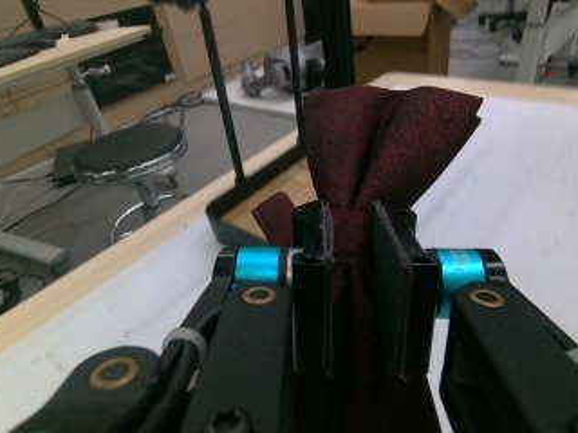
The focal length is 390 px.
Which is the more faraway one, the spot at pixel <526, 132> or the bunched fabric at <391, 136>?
The spot at pixel <526, 132>
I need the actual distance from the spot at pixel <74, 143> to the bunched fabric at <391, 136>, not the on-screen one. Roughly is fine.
253 centimeters
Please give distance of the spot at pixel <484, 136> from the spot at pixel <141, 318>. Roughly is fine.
38 centimeters
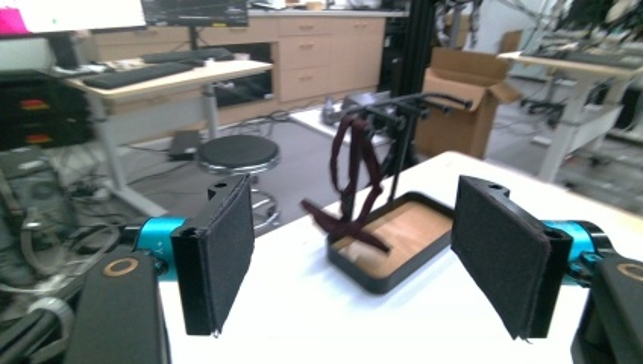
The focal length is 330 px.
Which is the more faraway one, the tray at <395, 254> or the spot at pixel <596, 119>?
The spot at pixel <596, 119>
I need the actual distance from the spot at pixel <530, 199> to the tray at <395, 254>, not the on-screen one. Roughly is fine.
32 centimeters
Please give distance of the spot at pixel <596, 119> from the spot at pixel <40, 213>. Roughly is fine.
278 centimeters
